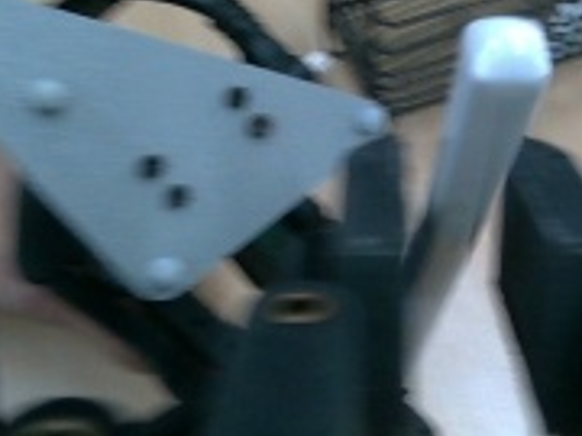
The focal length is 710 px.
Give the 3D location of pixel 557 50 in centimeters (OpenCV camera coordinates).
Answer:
(14.1, -8.8, 35.1)

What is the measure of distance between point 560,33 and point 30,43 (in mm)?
290

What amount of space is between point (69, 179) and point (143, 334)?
0.06m

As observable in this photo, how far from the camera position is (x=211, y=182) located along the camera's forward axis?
0.16 meters

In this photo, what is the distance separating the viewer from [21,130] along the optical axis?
0.446 ft

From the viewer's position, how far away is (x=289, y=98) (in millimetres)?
159

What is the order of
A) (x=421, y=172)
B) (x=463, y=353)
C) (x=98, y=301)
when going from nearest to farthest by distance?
(x=98, y=301) → (x=463, y=353) → (x=421, y=172)

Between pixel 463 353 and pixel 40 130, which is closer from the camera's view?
pixel 40 130

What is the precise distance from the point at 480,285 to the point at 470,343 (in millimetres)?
28

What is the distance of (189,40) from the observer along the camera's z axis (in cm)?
41.1

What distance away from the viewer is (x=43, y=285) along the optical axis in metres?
0.18

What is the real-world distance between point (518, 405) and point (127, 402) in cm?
16.2

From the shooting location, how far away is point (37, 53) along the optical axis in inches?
5.24

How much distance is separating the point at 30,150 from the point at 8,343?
0.22 meters

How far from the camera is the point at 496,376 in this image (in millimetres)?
298

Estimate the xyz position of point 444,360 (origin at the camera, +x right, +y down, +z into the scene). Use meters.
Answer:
(0.067, 0.061, 0.305)

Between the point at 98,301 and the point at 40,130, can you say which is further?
the point at 98,301

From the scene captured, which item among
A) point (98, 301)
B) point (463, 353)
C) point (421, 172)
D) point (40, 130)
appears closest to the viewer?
point (40, 130)

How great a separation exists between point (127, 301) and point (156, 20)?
277mm

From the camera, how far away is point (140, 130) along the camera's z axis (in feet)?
0.48

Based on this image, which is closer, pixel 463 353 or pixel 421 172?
pixel 463 353

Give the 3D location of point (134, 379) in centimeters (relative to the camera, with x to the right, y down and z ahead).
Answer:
(-6.4, 6.7, 31.6)

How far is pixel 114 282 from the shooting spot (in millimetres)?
183
